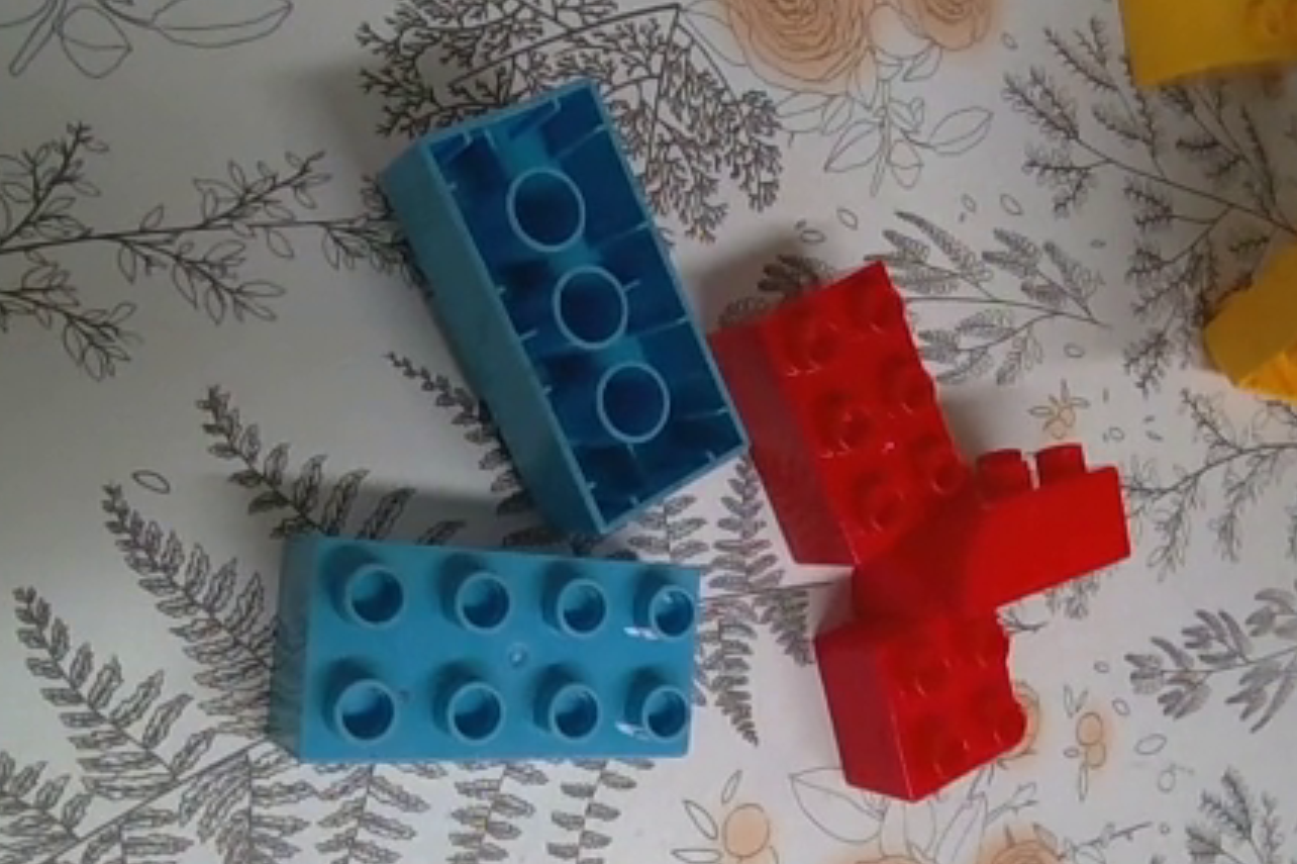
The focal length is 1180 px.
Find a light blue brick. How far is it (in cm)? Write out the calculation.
Position in the image: (492, 650)
Endpoints: (276, 646), (696, 672)
Span in pixels = √((696 − 276)² + (672 − 646)²) = 421 px
True span ≈ 6.6 cm
Distance from the camera = focal length × true span / span in pixels = 1180 × 6.6 / 421 = 18.5 cm
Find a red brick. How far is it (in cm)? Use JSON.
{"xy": [840, 410], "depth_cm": 20.8}
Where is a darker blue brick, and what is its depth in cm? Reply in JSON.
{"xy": [580, 313], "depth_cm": 18.8}
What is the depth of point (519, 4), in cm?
20.0
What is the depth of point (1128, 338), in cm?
28.4
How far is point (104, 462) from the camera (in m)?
0.166
